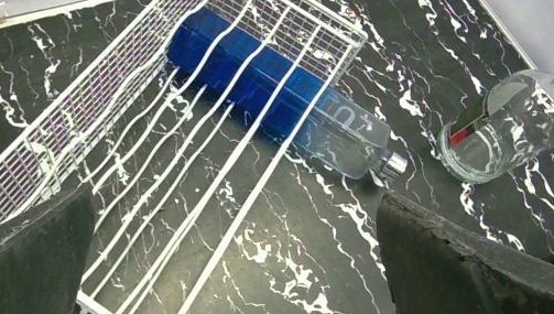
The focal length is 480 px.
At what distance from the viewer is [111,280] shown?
0.485 metres

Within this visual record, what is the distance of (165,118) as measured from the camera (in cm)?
57.1

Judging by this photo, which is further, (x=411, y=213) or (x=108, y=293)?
(x=108, y=293)

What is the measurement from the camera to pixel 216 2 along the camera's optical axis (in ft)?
2.148

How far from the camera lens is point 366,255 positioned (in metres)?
0.573

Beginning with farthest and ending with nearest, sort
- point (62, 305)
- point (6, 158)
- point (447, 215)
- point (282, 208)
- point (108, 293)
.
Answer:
point (447, 215)
point (282, 208)
point (108, 293)
point (6, 158)
point (62, 305)

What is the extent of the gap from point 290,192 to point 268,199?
30 mm

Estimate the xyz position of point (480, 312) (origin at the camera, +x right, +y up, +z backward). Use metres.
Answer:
(0.036, -0.028, -0.089)

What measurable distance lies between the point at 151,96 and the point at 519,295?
1.786 feet

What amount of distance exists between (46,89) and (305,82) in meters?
0.307

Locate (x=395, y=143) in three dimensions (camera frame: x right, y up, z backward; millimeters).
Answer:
(156, 18, -645)

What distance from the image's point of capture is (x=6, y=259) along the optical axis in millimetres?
90

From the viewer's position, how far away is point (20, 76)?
21.40 inches

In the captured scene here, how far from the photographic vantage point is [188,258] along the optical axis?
20.30 inches

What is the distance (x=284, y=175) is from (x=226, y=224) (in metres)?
0.095

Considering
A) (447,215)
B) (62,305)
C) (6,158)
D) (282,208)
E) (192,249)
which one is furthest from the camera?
(447,215)

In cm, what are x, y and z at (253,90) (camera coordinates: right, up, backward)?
(-2.8, 7.7, -55.0)

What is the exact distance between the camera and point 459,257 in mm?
96

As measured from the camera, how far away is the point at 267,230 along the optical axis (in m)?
0.552

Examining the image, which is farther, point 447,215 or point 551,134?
point 447,215

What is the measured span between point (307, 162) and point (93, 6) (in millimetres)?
350

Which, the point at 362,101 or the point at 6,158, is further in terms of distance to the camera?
the point at 362,101

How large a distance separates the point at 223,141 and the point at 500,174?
353mm
